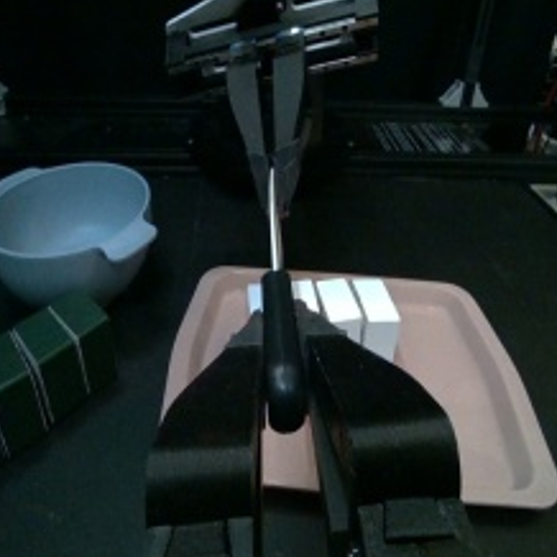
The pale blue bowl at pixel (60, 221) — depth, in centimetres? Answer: 33.5
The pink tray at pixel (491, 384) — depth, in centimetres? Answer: 25.8
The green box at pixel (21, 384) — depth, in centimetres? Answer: 20.3
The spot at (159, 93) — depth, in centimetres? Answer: 63.3
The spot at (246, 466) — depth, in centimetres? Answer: 7.2
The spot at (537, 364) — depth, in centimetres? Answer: 28.5
